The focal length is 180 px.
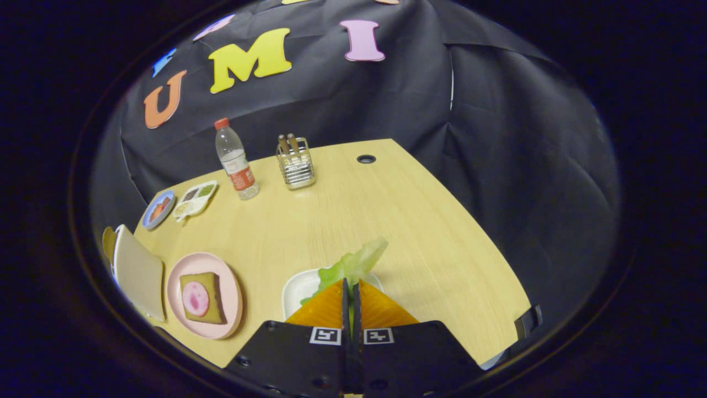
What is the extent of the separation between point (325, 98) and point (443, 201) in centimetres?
62.8

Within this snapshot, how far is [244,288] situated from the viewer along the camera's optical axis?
0.724 feet

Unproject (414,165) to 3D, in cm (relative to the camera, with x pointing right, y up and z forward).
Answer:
(18.0, 14.0, 54.2)

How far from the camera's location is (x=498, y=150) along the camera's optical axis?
48.5 centimetres

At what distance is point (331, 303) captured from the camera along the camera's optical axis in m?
0.098

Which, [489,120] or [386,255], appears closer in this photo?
[386,255]

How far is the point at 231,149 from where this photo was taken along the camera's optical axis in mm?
305

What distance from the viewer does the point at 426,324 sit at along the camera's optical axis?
63mm

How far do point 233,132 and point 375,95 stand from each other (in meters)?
0.603

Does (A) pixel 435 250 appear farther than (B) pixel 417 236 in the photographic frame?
No

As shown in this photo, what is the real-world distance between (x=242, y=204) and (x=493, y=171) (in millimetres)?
860

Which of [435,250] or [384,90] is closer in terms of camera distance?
[435,250]

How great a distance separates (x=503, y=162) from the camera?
481mm

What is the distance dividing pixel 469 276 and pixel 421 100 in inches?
32.05

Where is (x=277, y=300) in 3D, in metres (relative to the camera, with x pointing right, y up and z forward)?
(-0.125, -0.174, 0.213)

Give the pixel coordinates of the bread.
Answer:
(205,297)

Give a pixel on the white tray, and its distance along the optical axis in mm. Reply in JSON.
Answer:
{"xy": [298, 290], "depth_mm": 229}

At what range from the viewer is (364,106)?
664mm

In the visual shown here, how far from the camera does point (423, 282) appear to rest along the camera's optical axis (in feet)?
0.785

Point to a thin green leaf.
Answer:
(353, 264)
